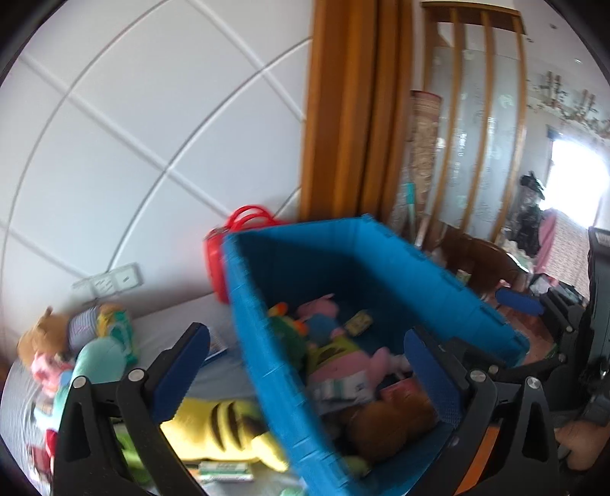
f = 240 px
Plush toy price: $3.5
Could you check which is nearer to the camera, the blue storage crate @ column 400, row 263 or the point @ column 217, row 260?

blue storage crate

Which one is less deep in the scene, the yellow striped plush @ column 217, row 424 or the point @ column 214, row 378?

yellow striped plush

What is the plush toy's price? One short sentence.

The plush toy's price is $3.5.

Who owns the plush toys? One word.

Unknown

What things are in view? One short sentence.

There are plush toys, a blue bin, a red item with handles, a wall socket, a wooden partition and black gripper jaws.

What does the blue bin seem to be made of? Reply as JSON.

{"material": "plastic"}

does the spot at pixel column 211, row 162 exceed 20 inches in distance from the camera
Return a boolean.

True

